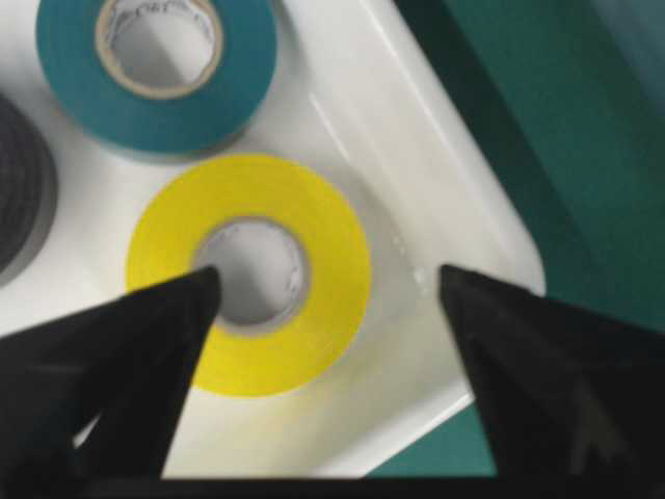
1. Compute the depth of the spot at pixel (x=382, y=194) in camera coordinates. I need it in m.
0.232 meters.
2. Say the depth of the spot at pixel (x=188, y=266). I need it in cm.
20.5 centimeters.
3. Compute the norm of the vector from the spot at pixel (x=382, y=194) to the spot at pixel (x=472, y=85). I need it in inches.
2.2 inches.
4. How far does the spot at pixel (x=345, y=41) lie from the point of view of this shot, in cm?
21.0 centimeters.
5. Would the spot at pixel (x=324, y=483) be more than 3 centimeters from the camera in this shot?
Yep.
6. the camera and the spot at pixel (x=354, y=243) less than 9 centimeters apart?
Nope.
